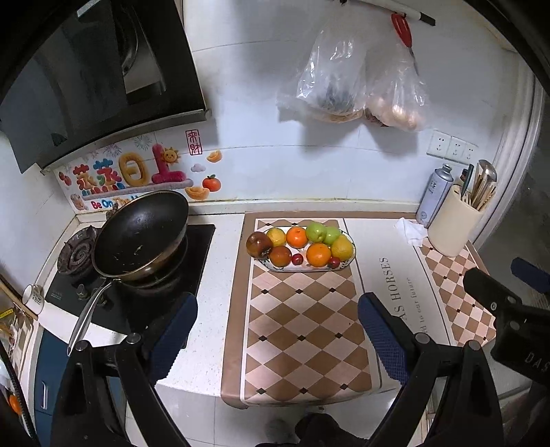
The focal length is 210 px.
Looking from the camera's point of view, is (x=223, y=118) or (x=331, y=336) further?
(x=223, y=118)

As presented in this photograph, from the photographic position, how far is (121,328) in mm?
397

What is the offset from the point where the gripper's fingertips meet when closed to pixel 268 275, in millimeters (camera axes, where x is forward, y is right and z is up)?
(399, -21, -71)

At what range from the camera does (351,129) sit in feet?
1.66

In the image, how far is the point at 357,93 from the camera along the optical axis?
1.207ft

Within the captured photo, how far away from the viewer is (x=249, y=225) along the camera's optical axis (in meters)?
0.66

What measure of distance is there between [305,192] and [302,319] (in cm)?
39.6

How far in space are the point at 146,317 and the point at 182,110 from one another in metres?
0.51

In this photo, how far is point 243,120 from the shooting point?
0.49 meters

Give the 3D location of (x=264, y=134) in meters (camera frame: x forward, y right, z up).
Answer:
(0.525, -0.033, 0.268)

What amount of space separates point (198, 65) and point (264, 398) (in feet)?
2.47

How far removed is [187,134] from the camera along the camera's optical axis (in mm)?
512

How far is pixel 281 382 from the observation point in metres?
0.34

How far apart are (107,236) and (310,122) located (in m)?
0.66

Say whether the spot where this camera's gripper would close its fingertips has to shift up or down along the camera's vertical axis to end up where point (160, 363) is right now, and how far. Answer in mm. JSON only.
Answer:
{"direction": "down", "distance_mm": 20}

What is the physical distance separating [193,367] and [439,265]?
737 millimetres

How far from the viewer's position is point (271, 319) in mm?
446

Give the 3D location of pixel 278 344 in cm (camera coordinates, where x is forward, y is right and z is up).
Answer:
(40.3, 0.4, -23.3)

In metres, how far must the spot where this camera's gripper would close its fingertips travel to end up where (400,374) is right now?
0.09

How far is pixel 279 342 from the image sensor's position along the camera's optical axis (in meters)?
0.40

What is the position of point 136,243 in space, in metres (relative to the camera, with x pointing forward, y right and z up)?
(0.523, -0.410, -0.030)

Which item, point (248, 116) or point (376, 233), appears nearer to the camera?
point (248, 116)

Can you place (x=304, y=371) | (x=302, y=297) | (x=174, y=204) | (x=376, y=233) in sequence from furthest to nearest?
(x=376, y=233), (x=174, y=204), (x=302, y=297), (x=304, y=371)

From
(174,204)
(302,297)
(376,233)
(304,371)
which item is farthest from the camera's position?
(376,233)

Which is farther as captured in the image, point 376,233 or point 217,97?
point 376,233

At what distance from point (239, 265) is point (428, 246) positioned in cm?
61.3

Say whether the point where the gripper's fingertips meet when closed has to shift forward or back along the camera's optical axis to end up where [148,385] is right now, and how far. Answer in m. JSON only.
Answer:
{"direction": "back", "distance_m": 0.084}
